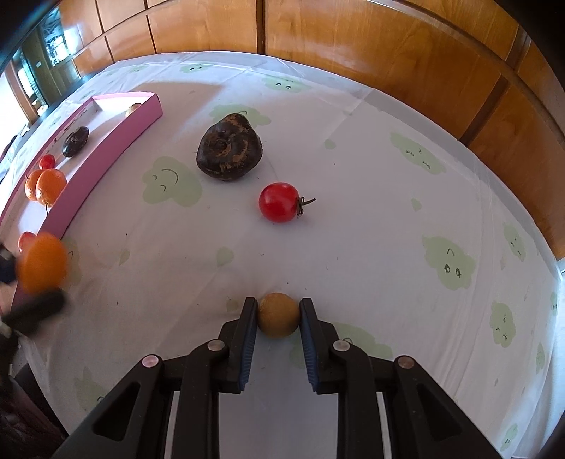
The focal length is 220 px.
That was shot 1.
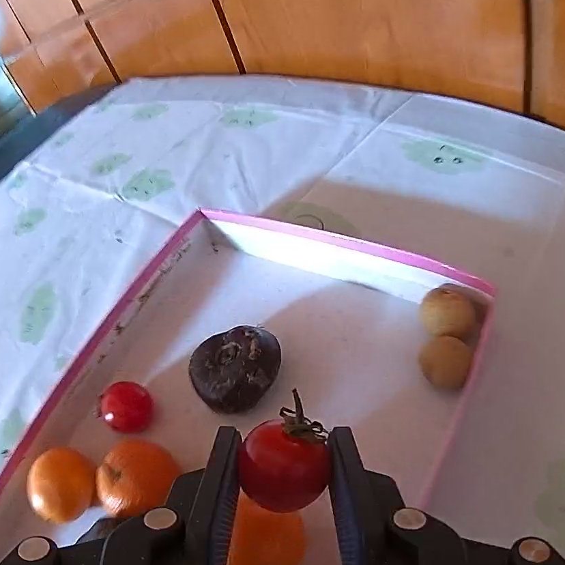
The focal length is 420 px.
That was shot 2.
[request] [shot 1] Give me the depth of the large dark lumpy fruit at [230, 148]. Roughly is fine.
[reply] around 0.14 meters
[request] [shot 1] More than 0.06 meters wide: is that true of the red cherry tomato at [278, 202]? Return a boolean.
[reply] false
